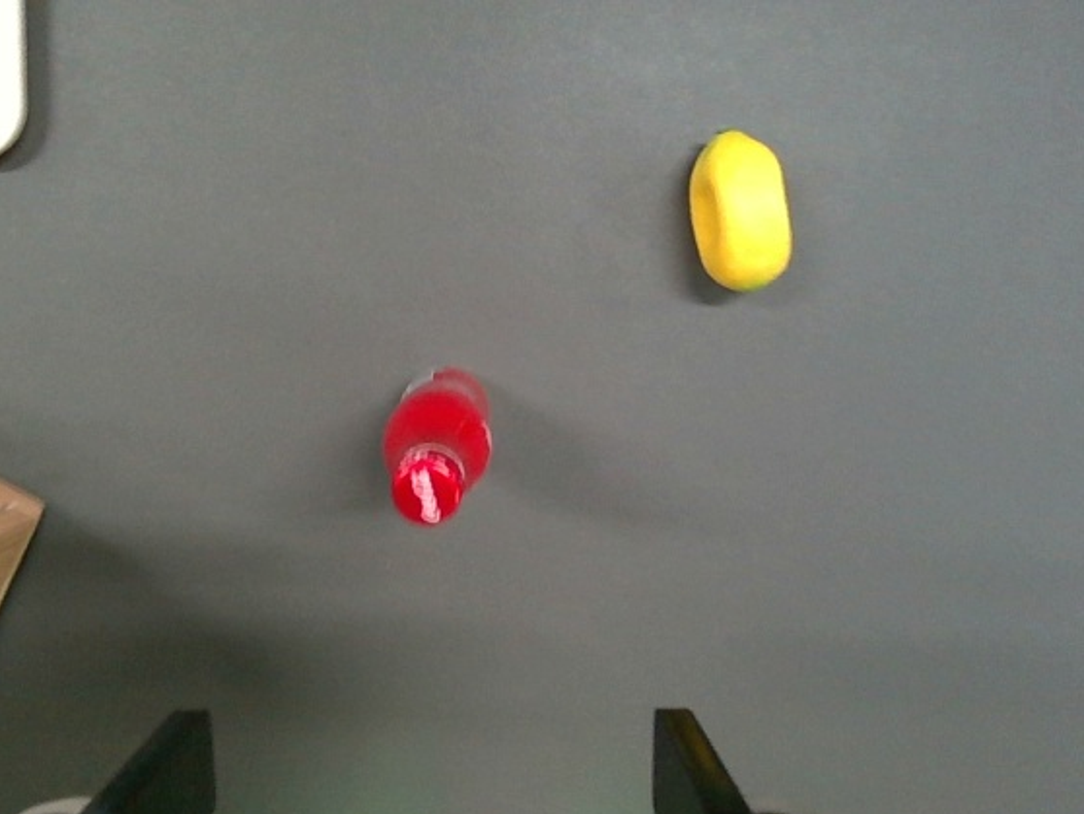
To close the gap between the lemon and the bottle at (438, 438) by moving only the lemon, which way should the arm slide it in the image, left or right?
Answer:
left
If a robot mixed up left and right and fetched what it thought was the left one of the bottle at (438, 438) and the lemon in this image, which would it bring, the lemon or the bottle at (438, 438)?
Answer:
the lemon
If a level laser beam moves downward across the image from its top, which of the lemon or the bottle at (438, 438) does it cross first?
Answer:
the lemon
